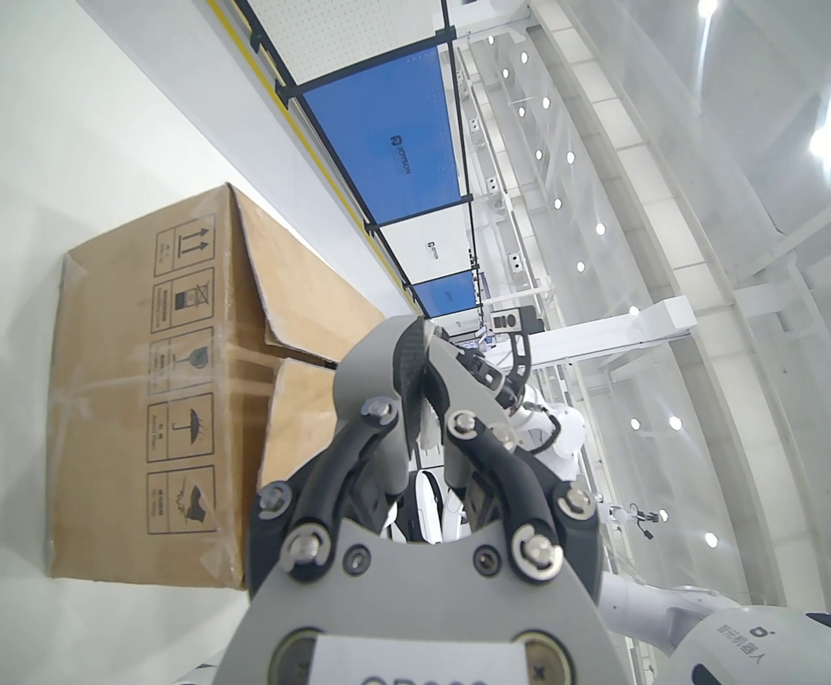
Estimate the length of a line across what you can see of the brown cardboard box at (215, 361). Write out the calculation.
Real size ≈ 22.5 cm
Edges: (196, 585), (230, 188)
Size in the image = √((230 - 196)² + (585 - 188)²) = 398 px
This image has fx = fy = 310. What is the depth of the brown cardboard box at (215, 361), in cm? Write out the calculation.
Distance = focal length · real size / size in the image = 310 · 22.5 / 398 = 17.5 cm
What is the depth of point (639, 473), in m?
5.58
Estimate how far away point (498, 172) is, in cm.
637.6
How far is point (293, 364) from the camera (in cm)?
17.9
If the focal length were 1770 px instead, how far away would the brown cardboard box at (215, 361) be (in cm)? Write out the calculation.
Distance = focal length · real size / size in the image = 1770 · 22.5 / 398 = 100.1 cm
